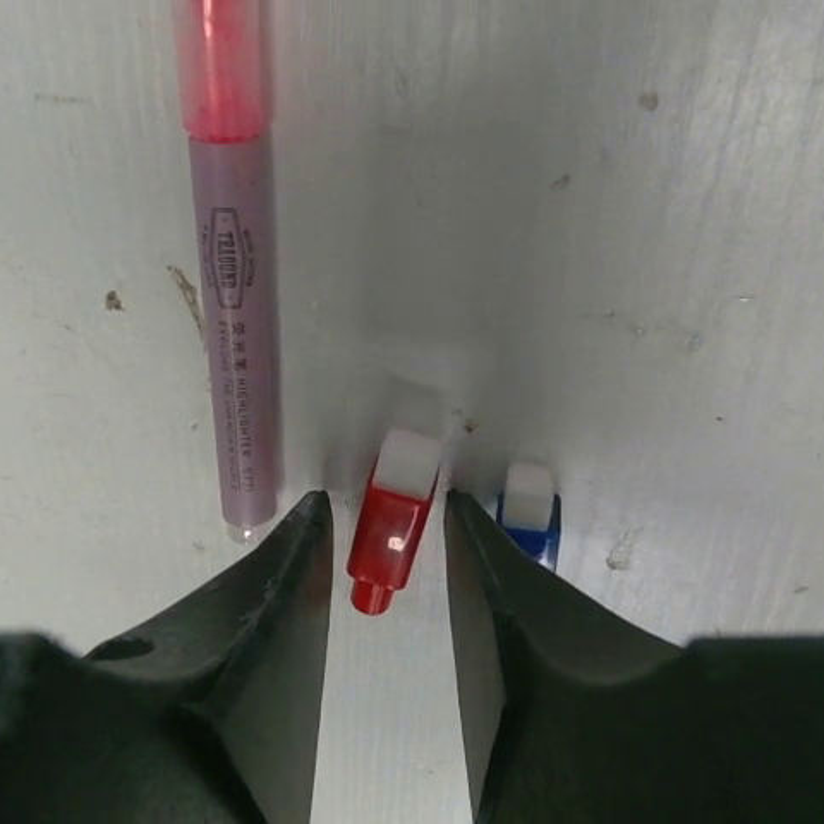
Operator: If the pink highlighter at (234, 292) slid sideways at a constant speed, which way, right or left, would get it out of the photo later?
Robot: right
Operator: After img = np.flipud(img), which side of the pink highlighter at (234, 292) is the blue cap at (529, 508) on, left or right?
Robot: right
Operator: Turn the picture upside down. Is the red cap at (393, 524) now to the right or left of the blue cap at (529, 508)?
Robot: right
Operator: Using screen coordinates where y increases downward, is the dy needed to move a cursor from the pink highlighter at (234, 292) to the blue cap at (529, 508) positive or negative?
Robot: positive
